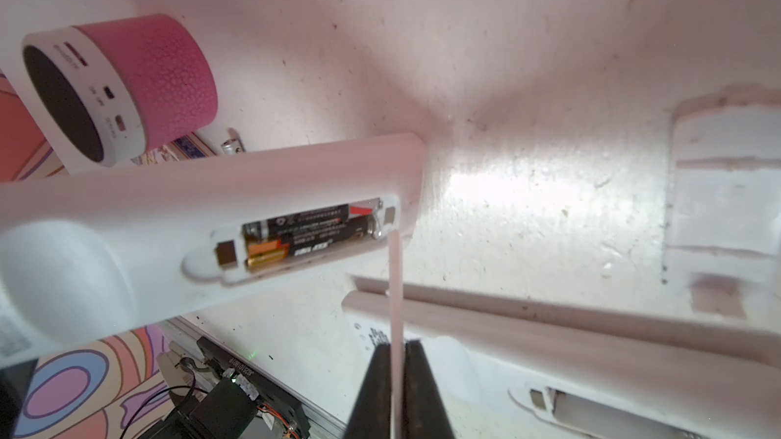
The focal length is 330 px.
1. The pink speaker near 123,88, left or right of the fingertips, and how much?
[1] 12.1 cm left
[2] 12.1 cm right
[1]
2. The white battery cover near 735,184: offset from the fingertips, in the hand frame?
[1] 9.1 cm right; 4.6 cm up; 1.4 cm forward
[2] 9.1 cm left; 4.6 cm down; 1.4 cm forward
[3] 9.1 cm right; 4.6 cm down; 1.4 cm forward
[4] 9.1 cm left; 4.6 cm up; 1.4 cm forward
[1]
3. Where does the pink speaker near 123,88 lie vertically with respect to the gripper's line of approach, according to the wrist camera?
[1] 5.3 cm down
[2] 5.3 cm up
[2]
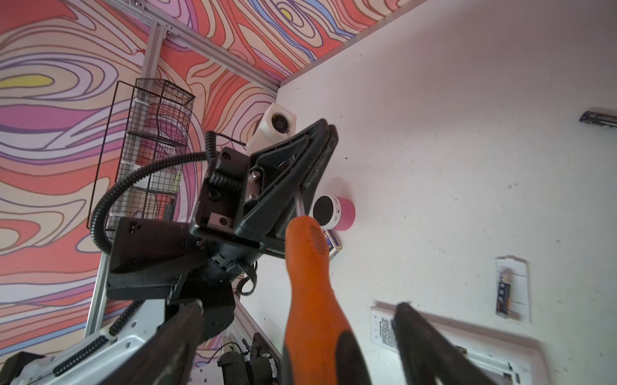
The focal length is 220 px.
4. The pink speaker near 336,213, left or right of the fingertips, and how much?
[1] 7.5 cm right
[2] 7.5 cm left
[1]
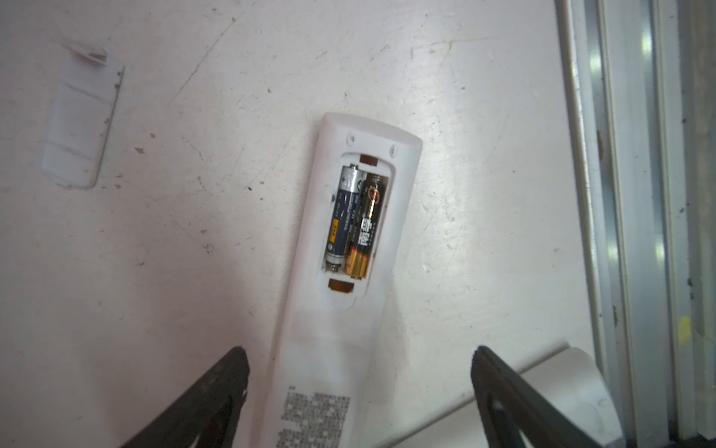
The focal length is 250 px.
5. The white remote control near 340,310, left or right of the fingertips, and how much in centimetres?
0.8 cm left
